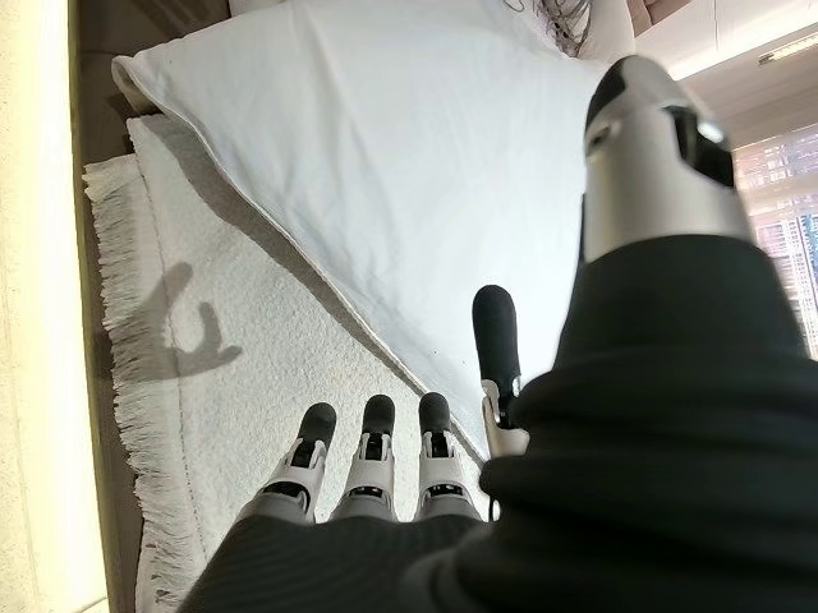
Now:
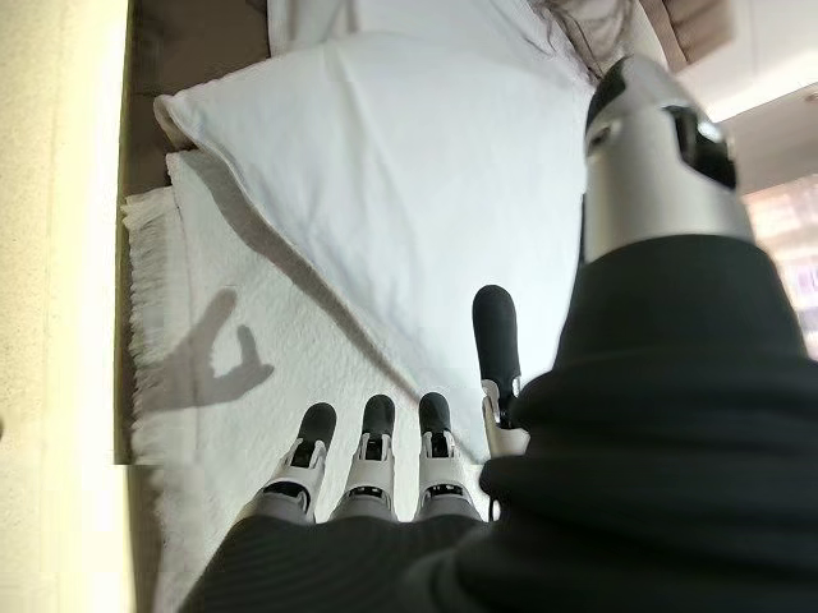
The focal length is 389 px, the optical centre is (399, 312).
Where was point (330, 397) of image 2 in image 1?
[313, 366]
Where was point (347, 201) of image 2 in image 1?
[323, 172]
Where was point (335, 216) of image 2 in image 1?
[312, 188]
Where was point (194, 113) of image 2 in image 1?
[158, 75]
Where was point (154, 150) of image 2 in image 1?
[111, 114]
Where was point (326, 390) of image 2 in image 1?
[308, 361]
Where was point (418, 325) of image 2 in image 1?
[396, 295]
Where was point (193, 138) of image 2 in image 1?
[157, 102]
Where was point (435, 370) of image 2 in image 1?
[412, 338]
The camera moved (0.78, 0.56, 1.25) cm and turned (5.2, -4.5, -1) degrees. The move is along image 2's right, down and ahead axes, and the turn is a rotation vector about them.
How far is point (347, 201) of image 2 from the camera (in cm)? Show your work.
Same point in image 1: (323, 172)
Lens distortion: small
With the camera's turn undone = (323, 172) rotated by (-5.2, 4.5, 1) degrees = (358, 211)
Disparity in x = 358 - 347 = 11 px
Pixels from centre = 358 - 399 = -41 px
Depth = (focal length * move right - pixels from centre * move ahead) / disparity = (389 * 0.78 - (-41) * 1.25) / 11 = (303.42 - (-51.25)) / 11 = 354.67 / 11 = 32.2 cm
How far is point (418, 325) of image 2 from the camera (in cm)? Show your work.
Same point in image 1: (396, 295)
Lens distortion: small
With the camera's turn undone = (396, 295) rotated by (-5.2, 4.5, 1) degrees = (427, 331)
Disparity in x = 427 - 418 = 9 px, too small to triangulate
Depth by eye: about 31.7 cm
